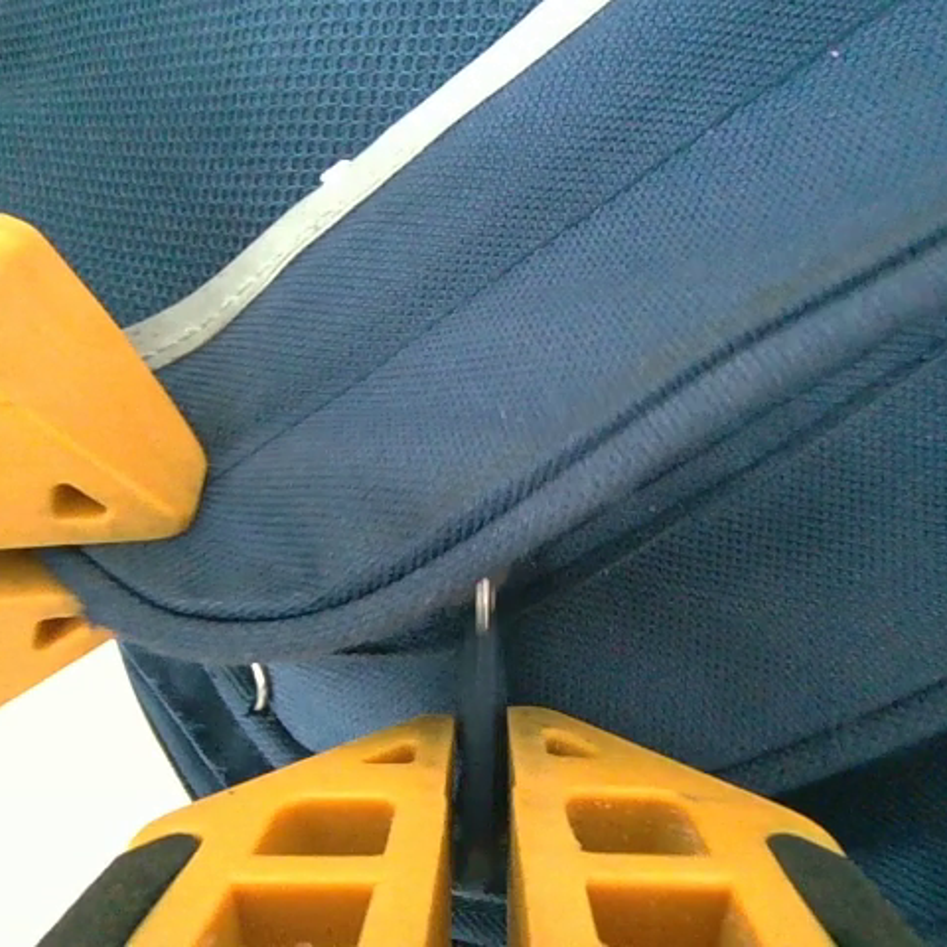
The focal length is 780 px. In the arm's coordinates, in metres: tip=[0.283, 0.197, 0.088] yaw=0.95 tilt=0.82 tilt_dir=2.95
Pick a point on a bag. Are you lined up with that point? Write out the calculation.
Bag: at (691, 316)
Where the gripper would land if lowered vertically: (484, 748)
Error right in the picture ≈ 0.030 m
Error up in the picture ≈ 0.046 m
Picture right, in the arm's axes = (cos(yaw), sin(yaw)) = (cos(0.95), sin(0.95)) = (0.582, 0.813)
Picture up, in the arm's axes = (-sin(yaw), cos(yaw)) = (-0.813, 0.582)
Move = error right · picture right + error up · picture up = 0.030 · (0.582, 0.813) + 0.046 · (-0.813, 0.582) = (-0.020, 0.051) m
New position = tip + move = (0.283, 0.197) + (-0.020, 0.051) = (0.263, 0.248) m
Length of the move = √((-0.020)² + 0.051²) = 0.055 m
Lined up (within 0.02 m)? 0.055 ≥ 0.02, so no
